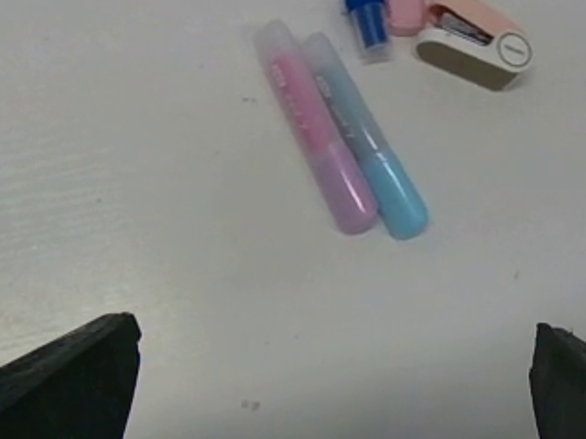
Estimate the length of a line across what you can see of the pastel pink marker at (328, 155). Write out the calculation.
Actual span ≈ 12.2 cm
Endpoints: (263, 26), (365, 229)
Apparent span = √((365 − 263)² + (229 − 26)²) = 227 px
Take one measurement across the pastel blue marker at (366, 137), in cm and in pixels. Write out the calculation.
Actual span ≈ 12.1 cm
Endpoints: (315, 34), (415, 235)
Apparent span = √((415 − 315)² + (235 − 34)²) = 225 px
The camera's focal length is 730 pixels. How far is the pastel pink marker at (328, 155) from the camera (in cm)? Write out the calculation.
Depth = focal length × actual span ÷ apparent span = 730 × 12.2 ÷ 227 = 39.2 cm
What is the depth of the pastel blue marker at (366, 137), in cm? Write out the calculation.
Depth = focal length × actual span ÷ apparent span = 730 × 12.1 ÷ 225 = 39.3 cm
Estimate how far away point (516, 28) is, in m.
0.417
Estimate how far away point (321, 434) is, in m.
0.364
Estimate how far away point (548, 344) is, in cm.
13.7
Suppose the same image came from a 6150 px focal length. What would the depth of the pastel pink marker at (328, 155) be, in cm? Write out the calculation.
Depth = focal length × actual span ÷ apparent span = 6150 × 12.2 ÷ 227 = 330.5 cm
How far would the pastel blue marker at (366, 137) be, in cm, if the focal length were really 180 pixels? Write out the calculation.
Depth = focal length × actual span ÷ apparent span = 180 × 12.1 ÷ 225 = 9.7 cm
